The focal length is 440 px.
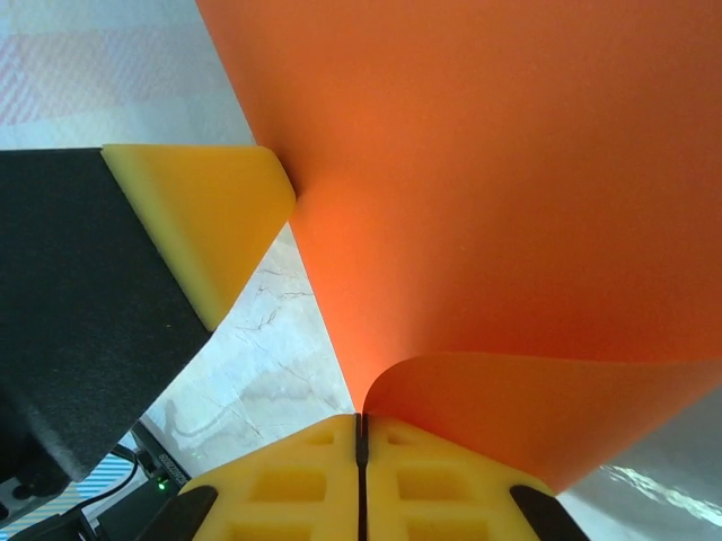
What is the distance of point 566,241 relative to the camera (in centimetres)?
6.4

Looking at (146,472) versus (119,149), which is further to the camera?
(146,472)

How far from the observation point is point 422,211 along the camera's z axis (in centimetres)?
8.0

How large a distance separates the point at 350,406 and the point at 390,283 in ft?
0.171

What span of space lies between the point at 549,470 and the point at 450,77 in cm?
6.5

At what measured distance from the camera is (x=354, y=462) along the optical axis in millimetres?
70

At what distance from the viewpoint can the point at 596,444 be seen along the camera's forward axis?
2.69 inches

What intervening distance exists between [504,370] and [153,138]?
0.134 metres

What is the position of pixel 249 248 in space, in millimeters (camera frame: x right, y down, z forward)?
(-20, -5, 86)

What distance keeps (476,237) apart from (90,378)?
0.222 feet

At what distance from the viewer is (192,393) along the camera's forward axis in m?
0.250

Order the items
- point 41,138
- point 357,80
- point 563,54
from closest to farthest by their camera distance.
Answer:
point 563,54, point 357,80, point 41,138

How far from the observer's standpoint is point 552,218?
0.210ft

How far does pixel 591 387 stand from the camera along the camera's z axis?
65 millimetres

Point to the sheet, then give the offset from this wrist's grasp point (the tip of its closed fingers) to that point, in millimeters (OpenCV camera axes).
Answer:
(542, 225), offset (26, -42, -27)

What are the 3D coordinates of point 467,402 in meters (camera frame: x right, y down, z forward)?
(0.019, 0.022, 0.074)

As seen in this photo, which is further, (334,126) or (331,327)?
(331,327)

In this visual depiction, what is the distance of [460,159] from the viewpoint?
7.1 centimetres
